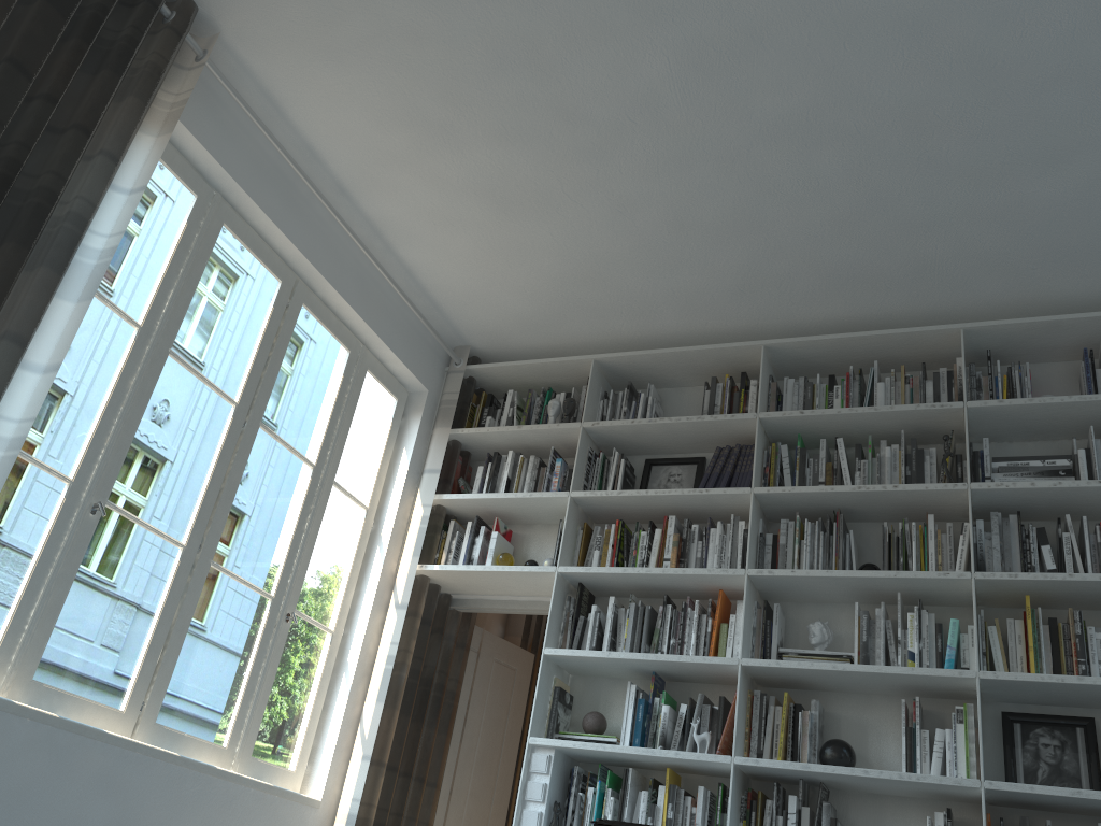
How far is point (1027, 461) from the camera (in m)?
3.84
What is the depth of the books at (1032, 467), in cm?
383.2
